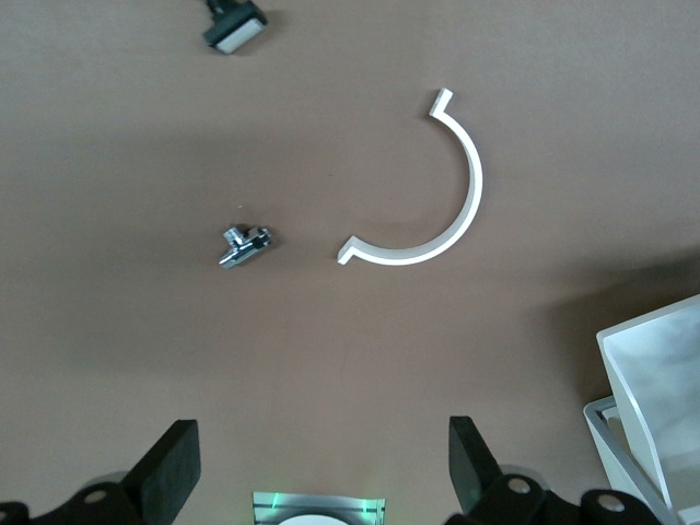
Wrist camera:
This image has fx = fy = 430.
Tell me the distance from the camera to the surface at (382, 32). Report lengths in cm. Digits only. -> 37.3
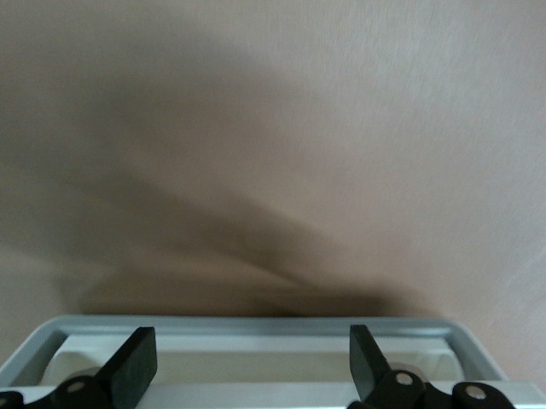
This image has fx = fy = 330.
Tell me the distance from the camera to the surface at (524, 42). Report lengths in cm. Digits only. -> 15.4
